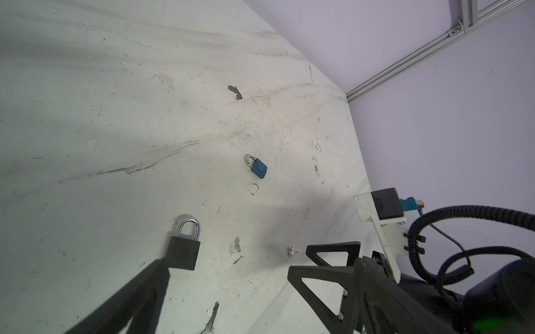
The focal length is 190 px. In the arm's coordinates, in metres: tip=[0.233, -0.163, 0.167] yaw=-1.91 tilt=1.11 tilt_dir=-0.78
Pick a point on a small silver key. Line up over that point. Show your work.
Small silver key: at (212, 318)
Going straight down, the gripper lands at: (163, 271)
Gap right in the image ≈ 0.062 m
Gap up in the image ≈ -0.044 m
Image right, in the arm's axes = (cos(yaw), sin(yaw)) = (cos(-1.91), sin(-1.91)) = (-0.333, -0.943)
Image up, in the arm's axes = (-sin(yaw), cos(yaw)) = (0.943, -0.333)
Move = gap right × image right + gap up × image up = 0.062 × (-0.333, -0.943) + (-0.044) × (0.943, -0.333) = (-0.062, -0.044) m
Target = tip + move = (0.233, -0.163) + (-0.062, -0.044) = (0.171, -0.207) m
Length of the move = √((-0.062)² + (-0.044)²) = 0.076 m
Already lined up (within 0.02 m)? 0.076 ≥ 0.02, so no
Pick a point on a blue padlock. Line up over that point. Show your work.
Blue padlock: at (259, 168)
Going straight down, the gripper lands at: (163, 271)
Gap right in the image ≈ 0.114 m
Gap up in the image ≈ 0.141 m
Image right, in the arm's axes = (cos(yaw), sin(yaw)) = (cos(-1.91), sin(-1.91)) = (-0.333, -0.943)
Image up, in the arm's axes = (-sin(yaw), cos(yaw)) = (0.943, -0.333)
Move = gap right × image right + gap up × image up = 0.114 × (-0.333, -0.943) + 0.141 × (0.943, -0.333) = (0.095, -0.154) m
Target = tip + move = (0.233, -0.163) + (0.095, -0.154) = (0.328, -0.317) m
Length of the move = √(0.095² + (-0.154)²) = 0.181 m
Already lined up (within 0.02 m)? 0.181 ≥ 0.02, so no
